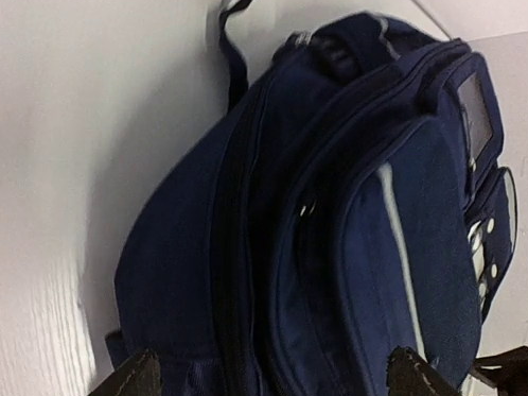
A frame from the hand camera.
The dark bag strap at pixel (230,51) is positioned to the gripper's left.
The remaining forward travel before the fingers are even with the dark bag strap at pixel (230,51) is 201 mm.
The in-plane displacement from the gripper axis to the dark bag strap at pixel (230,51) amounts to 36 mm left and 66 mm up.
